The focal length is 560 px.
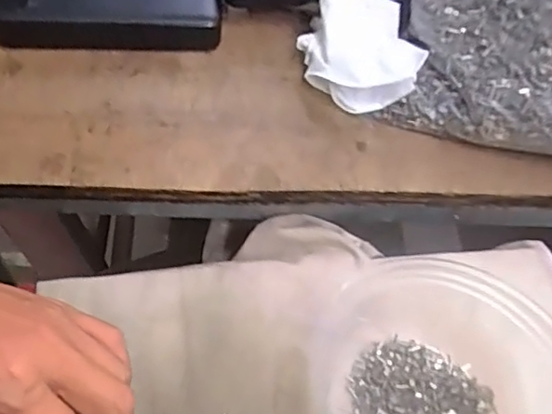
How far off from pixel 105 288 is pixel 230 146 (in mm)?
118

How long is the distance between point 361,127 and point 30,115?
214 millimetres

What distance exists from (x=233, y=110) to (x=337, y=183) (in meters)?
0.09

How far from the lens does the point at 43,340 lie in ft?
0.73

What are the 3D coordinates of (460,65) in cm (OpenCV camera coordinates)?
(10.8, -8.2, 36.0)

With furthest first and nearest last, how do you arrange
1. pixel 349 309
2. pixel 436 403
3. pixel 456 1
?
pixel 456 1
pixel 349 309
pixel 436 403

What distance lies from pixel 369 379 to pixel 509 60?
0.20 m

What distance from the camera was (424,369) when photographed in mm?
317

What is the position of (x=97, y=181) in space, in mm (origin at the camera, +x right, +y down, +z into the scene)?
(-108, -15, 333)

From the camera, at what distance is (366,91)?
368 millimetres

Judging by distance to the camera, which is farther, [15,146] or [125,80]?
[125,80]

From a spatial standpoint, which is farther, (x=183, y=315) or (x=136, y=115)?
(x=136, y=115)

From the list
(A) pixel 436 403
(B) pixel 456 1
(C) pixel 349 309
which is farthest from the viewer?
(B) pixel 456 1

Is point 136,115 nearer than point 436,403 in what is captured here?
No

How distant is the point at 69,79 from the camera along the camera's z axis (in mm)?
379

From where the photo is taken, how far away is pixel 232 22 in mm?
429

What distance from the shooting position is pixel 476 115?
0.36 metres

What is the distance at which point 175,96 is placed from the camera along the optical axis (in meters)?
0.38

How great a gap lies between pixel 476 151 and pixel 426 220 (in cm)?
6.3

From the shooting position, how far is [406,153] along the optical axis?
0.37m

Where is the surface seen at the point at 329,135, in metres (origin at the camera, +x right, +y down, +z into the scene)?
(0.034, -0.045, 0.376)

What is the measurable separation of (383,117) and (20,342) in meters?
0.26

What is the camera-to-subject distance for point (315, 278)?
34.9cm
